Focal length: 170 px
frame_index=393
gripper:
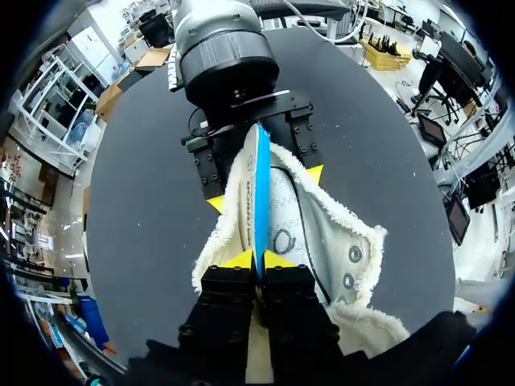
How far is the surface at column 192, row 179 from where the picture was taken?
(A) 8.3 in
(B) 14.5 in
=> (A)
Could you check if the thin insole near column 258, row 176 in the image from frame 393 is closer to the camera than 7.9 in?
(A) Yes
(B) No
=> (A)
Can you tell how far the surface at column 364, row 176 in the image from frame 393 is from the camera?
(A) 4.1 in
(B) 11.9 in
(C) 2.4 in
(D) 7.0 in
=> (D)
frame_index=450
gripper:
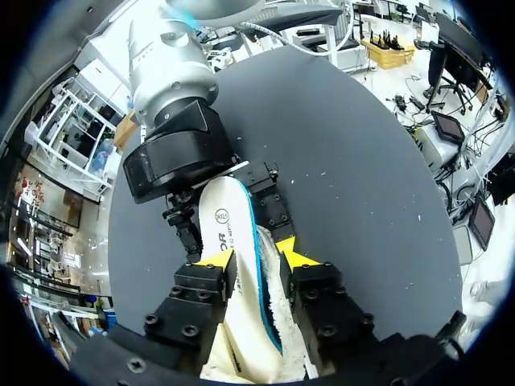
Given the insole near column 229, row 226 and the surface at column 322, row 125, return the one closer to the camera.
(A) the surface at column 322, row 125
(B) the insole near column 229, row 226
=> (B)
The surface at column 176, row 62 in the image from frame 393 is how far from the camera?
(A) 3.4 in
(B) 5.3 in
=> (B)
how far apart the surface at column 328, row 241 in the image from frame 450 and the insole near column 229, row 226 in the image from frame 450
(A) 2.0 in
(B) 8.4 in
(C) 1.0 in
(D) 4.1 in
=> (D)
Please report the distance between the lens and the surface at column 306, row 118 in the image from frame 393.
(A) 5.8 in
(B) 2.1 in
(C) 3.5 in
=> (A)
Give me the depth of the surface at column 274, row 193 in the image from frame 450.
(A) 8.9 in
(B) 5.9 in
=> (B)
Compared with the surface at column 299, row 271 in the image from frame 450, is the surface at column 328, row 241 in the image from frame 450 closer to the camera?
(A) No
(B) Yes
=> (A)
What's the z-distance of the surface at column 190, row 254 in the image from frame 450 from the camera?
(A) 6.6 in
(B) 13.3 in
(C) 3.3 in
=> (A)
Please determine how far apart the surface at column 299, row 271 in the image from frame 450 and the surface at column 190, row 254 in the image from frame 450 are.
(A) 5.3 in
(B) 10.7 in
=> (A)
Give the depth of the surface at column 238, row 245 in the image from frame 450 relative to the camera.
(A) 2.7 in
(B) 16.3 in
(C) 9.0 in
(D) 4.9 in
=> (D)
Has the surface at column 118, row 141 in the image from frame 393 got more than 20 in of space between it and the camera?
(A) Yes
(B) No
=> (B)
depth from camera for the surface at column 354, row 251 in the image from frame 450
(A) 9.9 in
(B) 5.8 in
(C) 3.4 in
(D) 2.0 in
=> (B)
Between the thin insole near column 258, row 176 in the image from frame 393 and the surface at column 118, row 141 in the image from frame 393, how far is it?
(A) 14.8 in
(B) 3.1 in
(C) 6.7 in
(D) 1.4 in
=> (A)
